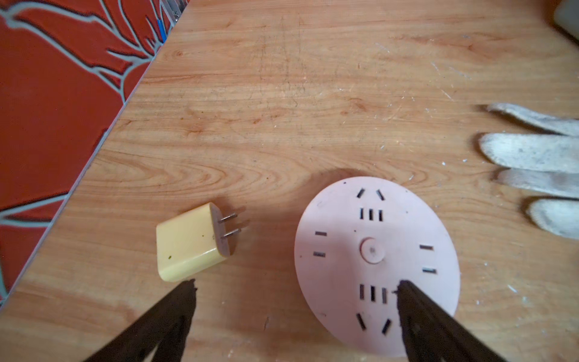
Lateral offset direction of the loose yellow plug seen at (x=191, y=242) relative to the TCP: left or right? For the loose yellow plug seen at (x=191, y=242), it's left.
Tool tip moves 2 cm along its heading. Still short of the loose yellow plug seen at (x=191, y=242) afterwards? yes
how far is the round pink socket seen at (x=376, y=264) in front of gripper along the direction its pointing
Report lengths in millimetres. Estimated 22 mm.
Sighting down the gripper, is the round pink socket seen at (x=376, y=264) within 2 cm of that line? no
